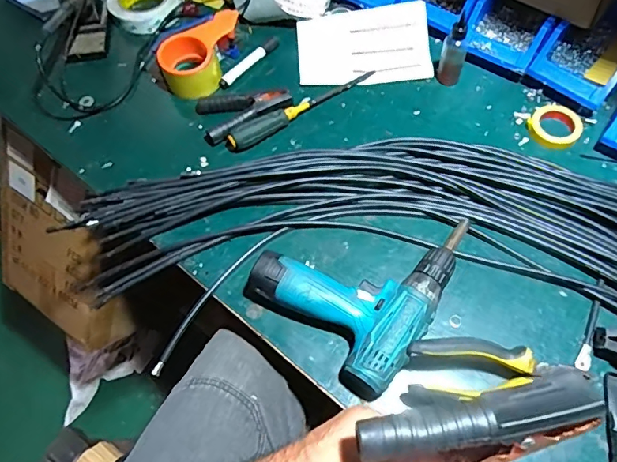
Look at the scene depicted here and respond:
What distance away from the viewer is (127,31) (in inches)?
31.16

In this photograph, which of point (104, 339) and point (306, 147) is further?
point (104, 339)

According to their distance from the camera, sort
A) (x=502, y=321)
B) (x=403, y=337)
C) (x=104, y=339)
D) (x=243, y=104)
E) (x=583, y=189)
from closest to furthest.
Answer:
(x=403, y=337) → (x=502, y=321) → (x=583, y=189) → (x=243, y=104) → (x=104, y=339)

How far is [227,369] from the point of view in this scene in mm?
535

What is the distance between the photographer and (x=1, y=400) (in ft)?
4.09

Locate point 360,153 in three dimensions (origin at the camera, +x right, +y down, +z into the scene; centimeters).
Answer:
(7.4, -10.9, 63.2)

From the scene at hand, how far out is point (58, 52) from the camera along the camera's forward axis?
75.6 centimetres

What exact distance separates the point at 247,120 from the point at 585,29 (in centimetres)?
50.4

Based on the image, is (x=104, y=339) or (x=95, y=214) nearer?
(x=95, y=214)

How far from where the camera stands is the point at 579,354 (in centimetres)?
48.7

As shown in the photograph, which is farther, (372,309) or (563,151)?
(563,151)

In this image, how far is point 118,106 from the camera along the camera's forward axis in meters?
0.72

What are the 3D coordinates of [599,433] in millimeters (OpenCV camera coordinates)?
(298, 207, 448)

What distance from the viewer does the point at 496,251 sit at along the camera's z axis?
1.860ft

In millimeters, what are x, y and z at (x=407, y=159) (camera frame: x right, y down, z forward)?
(139, -100, 629)

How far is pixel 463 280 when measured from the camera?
54.4cm

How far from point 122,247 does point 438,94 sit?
0.51m

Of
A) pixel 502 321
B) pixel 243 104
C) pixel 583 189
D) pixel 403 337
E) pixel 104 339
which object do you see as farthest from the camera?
pixel 104 339

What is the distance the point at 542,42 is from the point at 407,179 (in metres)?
0.29

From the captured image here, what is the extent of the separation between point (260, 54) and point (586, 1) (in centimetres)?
48.1

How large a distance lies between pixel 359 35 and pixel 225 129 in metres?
0.29

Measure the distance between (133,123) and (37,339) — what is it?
2.899ft

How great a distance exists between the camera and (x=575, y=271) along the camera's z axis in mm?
537
